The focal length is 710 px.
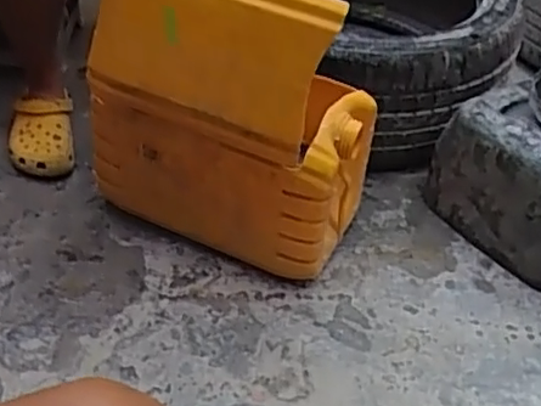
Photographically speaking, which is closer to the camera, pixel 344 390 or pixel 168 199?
pixel 344 390

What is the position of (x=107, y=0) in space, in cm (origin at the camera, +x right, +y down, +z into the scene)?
(-21.9, -27.2, 95.7)

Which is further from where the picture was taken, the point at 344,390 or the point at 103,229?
the point at 103,229

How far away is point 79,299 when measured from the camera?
1.045 m

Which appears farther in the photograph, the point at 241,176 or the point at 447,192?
the point at 447,192

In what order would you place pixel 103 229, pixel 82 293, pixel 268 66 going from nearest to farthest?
pixel 268 66
pixel 82 293
pixel 103 229

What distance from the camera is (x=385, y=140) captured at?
50.04 inches

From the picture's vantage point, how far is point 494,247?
3.788 ft

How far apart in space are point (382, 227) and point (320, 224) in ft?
0.857

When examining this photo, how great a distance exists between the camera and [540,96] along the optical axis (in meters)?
1.147

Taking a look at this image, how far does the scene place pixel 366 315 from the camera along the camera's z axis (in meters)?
1.064

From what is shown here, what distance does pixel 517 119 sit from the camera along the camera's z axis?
3.772ft

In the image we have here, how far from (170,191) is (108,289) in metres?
0.173

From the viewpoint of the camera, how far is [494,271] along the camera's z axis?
1155 mm

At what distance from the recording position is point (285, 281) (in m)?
1.093

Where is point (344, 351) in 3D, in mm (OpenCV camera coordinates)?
(105, 211, 1011)

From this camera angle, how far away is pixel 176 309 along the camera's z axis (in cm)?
103.8

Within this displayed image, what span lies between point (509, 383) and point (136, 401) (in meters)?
0.710

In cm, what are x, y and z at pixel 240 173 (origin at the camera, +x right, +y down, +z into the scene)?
(-4.2, -4.1, 98.5)

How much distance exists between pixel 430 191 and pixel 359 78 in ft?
0.783

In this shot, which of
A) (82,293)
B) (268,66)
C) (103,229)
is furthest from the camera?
(103,229)

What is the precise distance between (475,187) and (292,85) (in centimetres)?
41.2

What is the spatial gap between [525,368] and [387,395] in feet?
0.695
